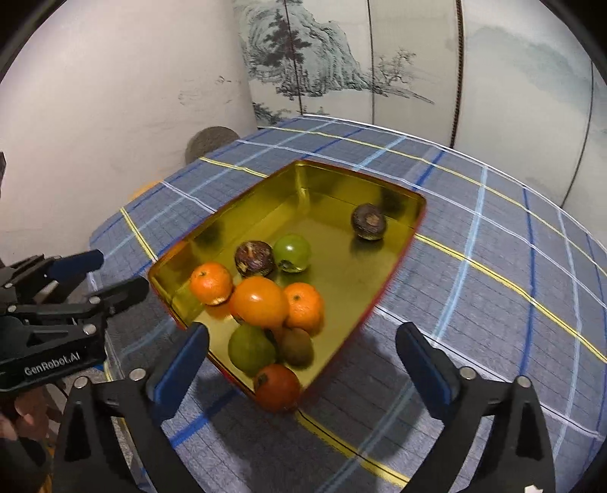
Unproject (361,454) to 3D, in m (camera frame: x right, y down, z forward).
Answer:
(0.041, 0.135, 0.114)

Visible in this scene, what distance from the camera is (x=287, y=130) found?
538mm

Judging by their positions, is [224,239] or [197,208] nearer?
[224,239]

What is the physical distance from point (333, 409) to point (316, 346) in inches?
2.11

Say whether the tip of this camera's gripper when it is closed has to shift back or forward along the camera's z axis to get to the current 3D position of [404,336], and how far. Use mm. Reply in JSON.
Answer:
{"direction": "back", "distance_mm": 42}

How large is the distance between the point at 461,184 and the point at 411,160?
106 millimetres

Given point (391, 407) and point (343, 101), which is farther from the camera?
point (343, 101)

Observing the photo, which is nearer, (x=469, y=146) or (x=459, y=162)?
(x=459, y=162)

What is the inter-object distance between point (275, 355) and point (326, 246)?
0.130 metres

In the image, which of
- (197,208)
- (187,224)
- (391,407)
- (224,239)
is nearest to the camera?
(391,407)

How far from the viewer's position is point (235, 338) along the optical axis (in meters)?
0.151

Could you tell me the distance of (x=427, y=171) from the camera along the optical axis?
34.5 cm

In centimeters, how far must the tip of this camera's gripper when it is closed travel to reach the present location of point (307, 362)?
5.8

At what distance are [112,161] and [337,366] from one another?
1669 millimetres

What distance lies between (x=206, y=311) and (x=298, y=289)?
0.097m

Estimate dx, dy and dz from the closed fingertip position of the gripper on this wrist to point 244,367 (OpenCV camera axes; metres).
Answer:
(-0.041, 0.039, 0.016)

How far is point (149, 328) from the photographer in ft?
0.645

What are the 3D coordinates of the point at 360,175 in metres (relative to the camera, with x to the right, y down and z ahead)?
(0.068, -0.096, 0.254)

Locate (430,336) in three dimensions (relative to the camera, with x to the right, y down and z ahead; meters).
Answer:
(0.108, 0.066, 0.167)

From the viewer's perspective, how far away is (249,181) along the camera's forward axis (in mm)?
366

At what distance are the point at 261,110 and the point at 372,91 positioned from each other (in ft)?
3.024

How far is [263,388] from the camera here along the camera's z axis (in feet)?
0.416

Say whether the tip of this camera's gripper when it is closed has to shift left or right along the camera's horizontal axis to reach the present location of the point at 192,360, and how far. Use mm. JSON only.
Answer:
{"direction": "left", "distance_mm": 45}

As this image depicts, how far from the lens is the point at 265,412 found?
14.3cm

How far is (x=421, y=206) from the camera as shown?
21.4 cm

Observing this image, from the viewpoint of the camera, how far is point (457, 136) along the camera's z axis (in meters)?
0.610

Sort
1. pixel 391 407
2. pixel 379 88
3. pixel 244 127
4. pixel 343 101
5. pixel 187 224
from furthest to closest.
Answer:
pixel 244 127 → pixel 343 101 → pixel 379 88 → pixel 187 224 → pixel 391 407
